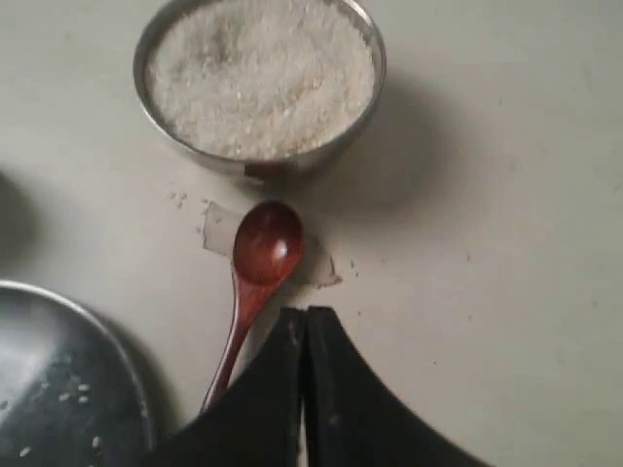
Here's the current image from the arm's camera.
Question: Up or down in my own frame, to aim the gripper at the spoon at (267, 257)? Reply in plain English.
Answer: To aim directly at the spoon at (267, 257), the end effector must shift, in its own frame, down.

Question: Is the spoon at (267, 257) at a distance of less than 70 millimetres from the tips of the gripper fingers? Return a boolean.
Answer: false

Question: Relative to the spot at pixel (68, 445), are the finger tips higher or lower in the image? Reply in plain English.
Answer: The finger tips are higher in the image.

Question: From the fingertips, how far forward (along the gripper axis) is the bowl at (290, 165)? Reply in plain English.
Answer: The bowl at (290, 165) lies ahead of the gripper tips, along the gripper axis, by 5.3 inches.

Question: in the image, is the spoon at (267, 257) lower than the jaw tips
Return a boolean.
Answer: False.

